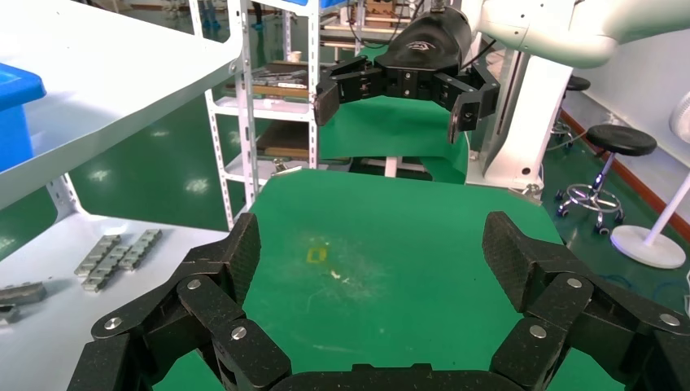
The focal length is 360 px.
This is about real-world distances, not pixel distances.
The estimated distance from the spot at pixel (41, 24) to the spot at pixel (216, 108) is 90.8 cm.
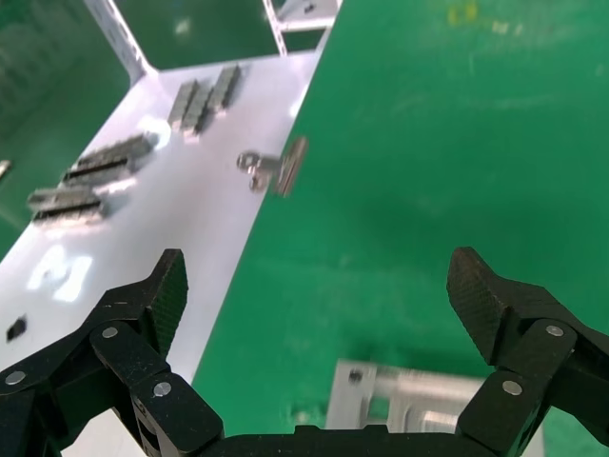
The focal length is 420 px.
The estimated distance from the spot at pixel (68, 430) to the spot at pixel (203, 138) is 57.6 cm.
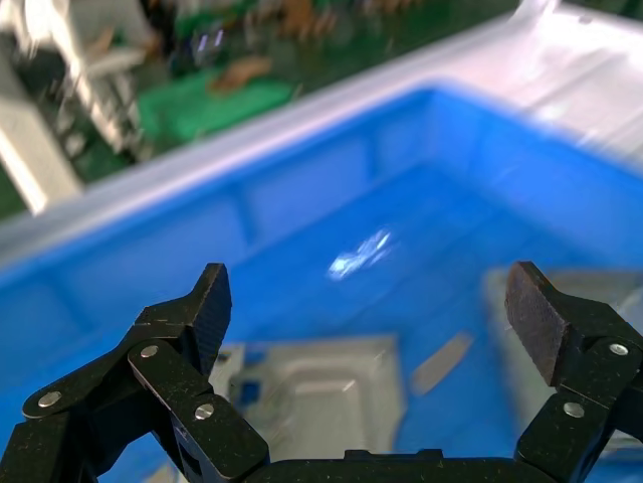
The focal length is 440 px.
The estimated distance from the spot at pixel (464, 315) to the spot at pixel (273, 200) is 16.5 cm.
